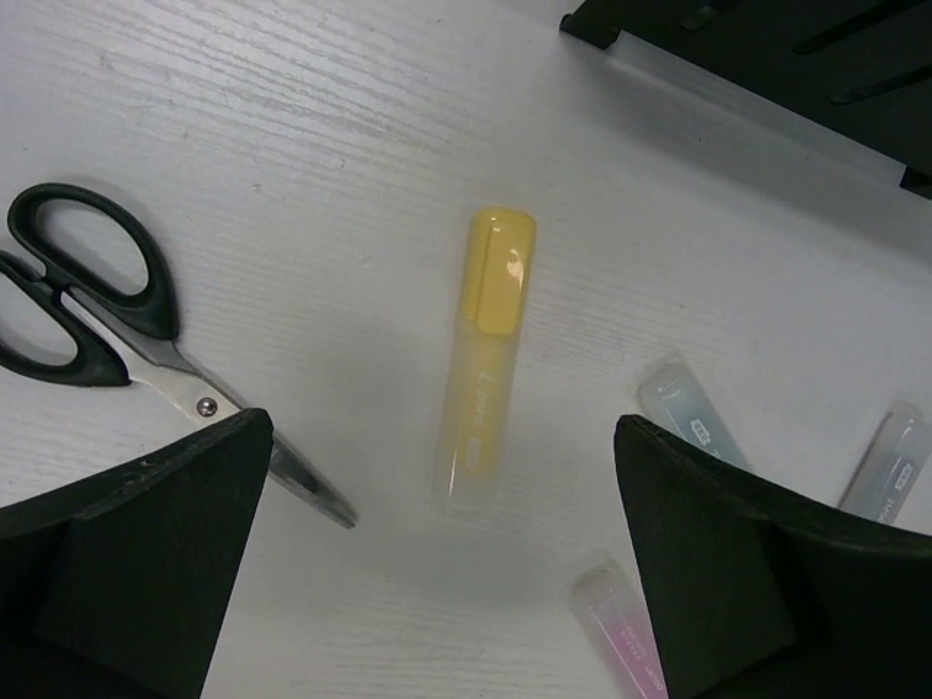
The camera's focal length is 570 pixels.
Which of the two, the yellow marker at pixel (503, 233) or the pink-purple marker at pixel (609, 610), is closer to the fingers of the gripper?
Answer:
The yellow marker.
